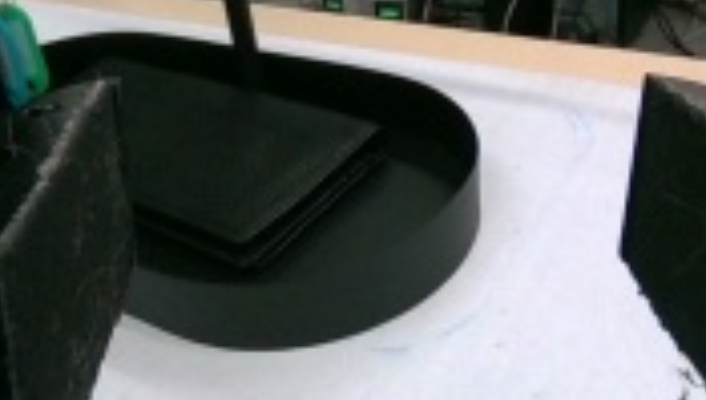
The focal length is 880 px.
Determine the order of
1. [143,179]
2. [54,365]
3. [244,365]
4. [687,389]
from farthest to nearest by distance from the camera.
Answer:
[143,179], [244,365], [687,389], [54,365]

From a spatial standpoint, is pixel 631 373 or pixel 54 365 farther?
pixel 631 373

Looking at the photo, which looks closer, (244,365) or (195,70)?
(244,365)

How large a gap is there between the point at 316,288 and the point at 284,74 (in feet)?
0.547

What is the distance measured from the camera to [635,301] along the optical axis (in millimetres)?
304

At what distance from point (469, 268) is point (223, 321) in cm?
9.3

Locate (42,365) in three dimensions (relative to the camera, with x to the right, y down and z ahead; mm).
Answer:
(-29, 15, 81)

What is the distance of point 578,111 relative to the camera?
41.1 cm

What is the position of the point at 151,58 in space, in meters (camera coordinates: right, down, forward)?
(-0.111, -0.077, 0.474)

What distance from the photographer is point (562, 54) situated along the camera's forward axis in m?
0.482

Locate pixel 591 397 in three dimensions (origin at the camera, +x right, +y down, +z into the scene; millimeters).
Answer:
(72, 60, 270)

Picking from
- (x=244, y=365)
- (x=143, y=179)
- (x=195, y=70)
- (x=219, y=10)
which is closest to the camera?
(x=244, y=365)

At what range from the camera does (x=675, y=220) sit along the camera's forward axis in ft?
0.334

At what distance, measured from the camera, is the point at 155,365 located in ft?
1.000

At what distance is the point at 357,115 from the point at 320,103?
0.021m

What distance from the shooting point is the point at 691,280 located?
0.099 meters

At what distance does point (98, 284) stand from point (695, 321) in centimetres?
6.7

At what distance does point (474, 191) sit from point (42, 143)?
9.83 inches

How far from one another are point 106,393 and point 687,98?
0.799 ft

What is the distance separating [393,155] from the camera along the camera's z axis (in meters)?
0.393

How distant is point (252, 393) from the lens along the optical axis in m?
0.289

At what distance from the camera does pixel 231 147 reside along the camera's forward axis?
1.257ft

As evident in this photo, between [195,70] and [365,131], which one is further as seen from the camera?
[195,70]
